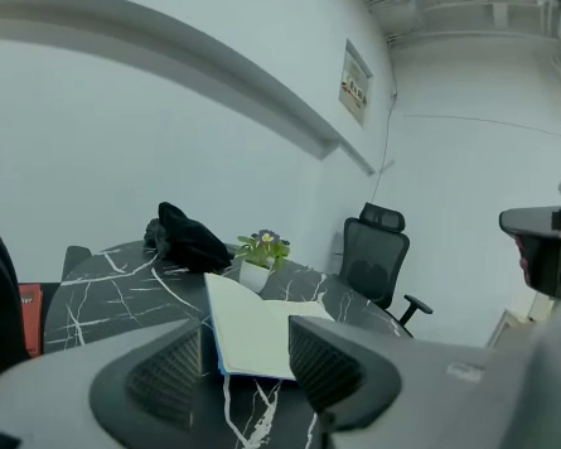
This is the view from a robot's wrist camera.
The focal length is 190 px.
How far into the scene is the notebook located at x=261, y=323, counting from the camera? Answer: It's about 0.265 metres away.
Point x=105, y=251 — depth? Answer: Around 0.320 metres.
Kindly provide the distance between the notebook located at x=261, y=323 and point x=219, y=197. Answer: Somewhere around 0.681 metres.
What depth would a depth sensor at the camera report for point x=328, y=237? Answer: It's 1.438 metres away.
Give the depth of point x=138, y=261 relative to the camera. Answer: About 0.345 metres.
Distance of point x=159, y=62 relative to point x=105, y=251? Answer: approx 0.703 metres
